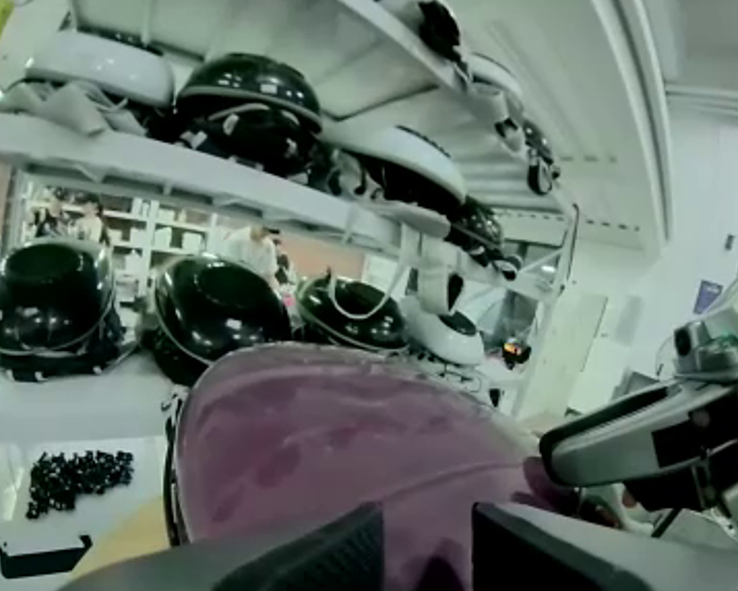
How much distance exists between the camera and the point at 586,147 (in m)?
2.245

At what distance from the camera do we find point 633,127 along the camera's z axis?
4.604 ft

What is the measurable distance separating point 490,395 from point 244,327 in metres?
0.911

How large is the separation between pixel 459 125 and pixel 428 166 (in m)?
0.415

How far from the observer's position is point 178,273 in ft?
2.276

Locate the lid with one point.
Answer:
(337, 445)

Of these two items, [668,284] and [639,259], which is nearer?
[668,284]

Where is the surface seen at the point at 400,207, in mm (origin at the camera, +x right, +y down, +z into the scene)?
(62, -185, 656)

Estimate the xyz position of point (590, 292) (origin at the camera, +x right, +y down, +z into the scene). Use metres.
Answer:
(2.912, -0.133, 3.554)

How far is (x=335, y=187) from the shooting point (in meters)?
0.718

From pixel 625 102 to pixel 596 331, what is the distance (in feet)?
9.823

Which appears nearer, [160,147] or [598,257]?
[160,147]

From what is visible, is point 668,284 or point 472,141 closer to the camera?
point 472,141

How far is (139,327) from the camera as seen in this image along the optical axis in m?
0.685

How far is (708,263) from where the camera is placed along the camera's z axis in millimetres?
2530

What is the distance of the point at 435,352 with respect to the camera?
101.8 cm

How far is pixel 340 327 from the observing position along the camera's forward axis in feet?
2.765

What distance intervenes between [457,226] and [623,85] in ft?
4.525
